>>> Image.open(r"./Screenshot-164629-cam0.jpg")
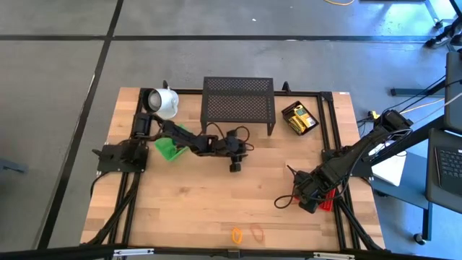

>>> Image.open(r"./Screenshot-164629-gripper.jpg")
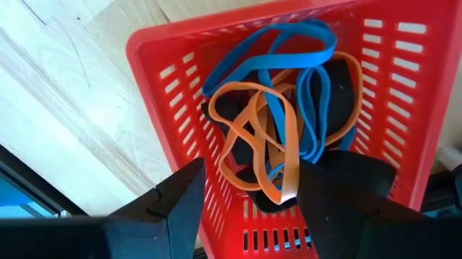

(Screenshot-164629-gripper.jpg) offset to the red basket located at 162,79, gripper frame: left 40 mm, up 40 mm and forward 8 mm
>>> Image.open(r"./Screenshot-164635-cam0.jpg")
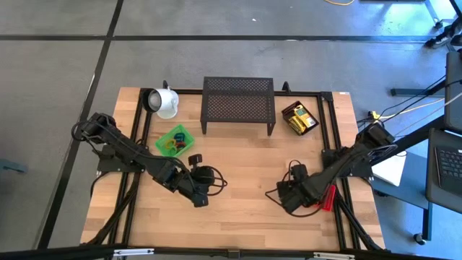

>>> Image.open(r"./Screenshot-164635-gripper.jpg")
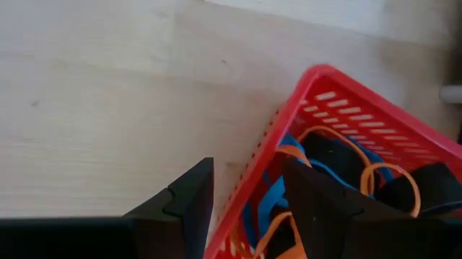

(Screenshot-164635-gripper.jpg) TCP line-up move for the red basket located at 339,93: right 36 mm and up 35 mm
